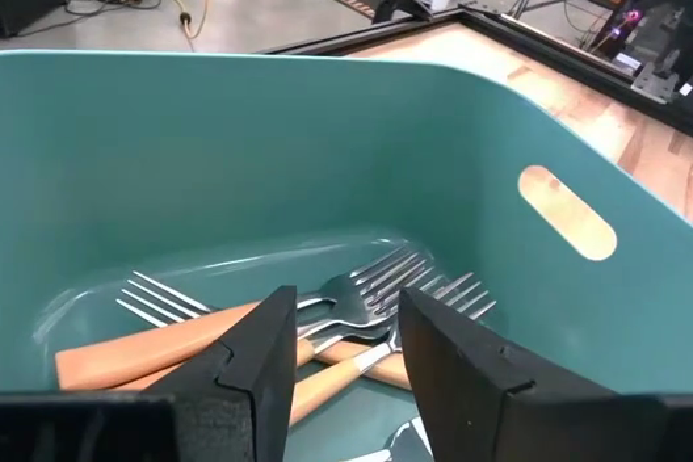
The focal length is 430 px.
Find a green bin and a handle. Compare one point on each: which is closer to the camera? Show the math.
Green bin: pixel (230, 173), depth ≈ 25.3 cm
Handle: pixel (99, 365), depth ≈ 19.4 cm
Depths: 19.4 < 25.3
Closer to the camera: handle
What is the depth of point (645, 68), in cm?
63.7
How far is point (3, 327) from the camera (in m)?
0.201
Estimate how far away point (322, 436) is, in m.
0.203
